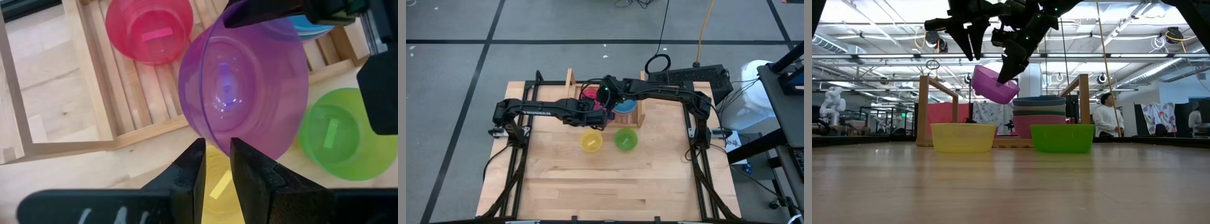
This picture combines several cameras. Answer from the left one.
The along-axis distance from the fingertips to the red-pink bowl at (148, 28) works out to 24.4 cm.
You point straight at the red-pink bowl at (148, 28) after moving 9.3 cm left and 7.4 cm up.
